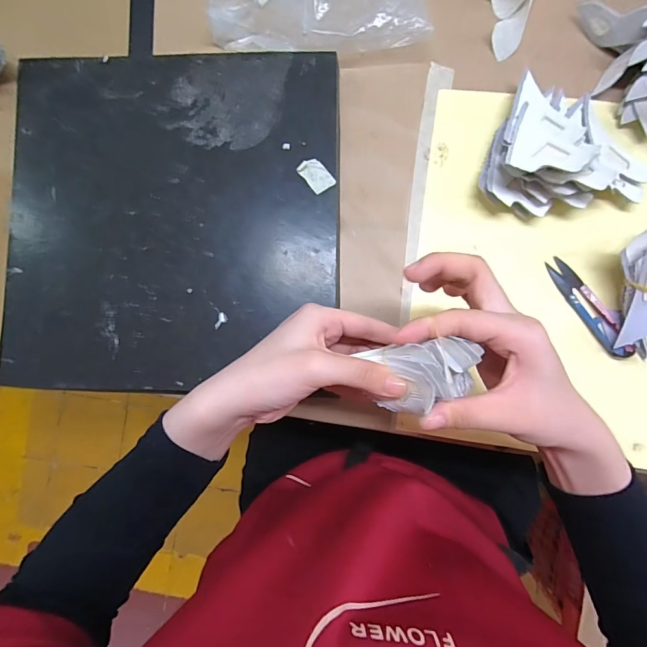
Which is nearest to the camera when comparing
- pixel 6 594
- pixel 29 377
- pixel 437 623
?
pixel 437 623

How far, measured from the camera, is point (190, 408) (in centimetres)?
25.1

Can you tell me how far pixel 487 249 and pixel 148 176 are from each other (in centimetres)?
31.0

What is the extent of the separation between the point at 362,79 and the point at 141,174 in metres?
0.22

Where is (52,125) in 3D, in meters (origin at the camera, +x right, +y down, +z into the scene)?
(-0.246, -0.180, 0.349)

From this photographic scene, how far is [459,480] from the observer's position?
0.51 m

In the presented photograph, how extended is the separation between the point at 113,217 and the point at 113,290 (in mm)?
65

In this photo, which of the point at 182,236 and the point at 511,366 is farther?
the point at 182,236

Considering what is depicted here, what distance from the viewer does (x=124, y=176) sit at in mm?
342

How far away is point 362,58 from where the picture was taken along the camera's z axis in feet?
1.19

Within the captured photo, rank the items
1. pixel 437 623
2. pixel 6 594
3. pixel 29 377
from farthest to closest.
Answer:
1. pixel 29 377
2. pixel 6 594
3. pixel 437 623

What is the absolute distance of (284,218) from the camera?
1.099ft

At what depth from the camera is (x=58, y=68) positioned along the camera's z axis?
0.35m

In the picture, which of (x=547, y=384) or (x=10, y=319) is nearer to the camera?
(x=547, y=384)

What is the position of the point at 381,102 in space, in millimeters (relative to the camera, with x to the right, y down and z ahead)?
(54, -206, 359)

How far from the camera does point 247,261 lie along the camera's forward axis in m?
0.33

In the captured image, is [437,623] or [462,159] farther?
[462,159]

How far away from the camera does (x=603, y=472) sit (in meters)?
0.25

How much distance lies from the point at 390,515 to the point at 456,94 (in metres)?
0.37

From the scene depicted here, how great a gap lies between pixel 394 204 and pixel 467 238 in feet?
0.24

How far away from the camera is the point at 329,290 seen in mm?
330

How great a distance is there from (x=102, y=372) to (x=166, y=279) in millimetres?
99

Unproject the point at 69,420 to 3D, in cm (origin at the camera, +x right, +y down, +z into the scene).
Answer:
(-75.6, 28.8, 114.2)
